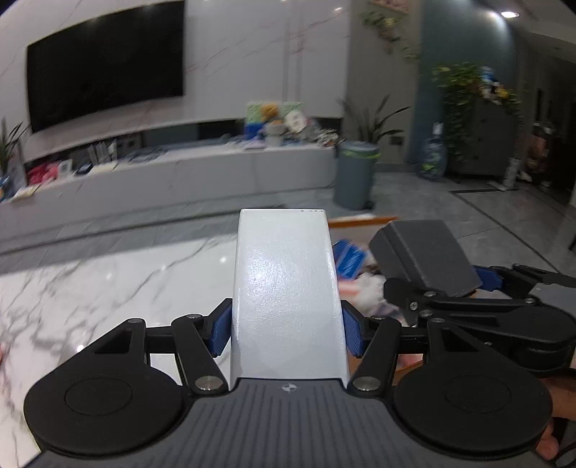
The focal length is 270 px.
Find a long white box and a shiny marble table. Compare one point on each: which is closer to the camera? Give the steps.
Long white box: at (286, 299), depth ≈ 12.3 cm
Shiny marble table: at (108, 281), depth ≈ 43.1 cm
Compare the depths: 12.3 < 43.1
Closer: long white box
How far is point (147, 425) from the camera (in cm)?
4.0
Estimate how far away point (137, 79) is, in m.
1.138
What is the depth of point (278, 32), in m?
1.299
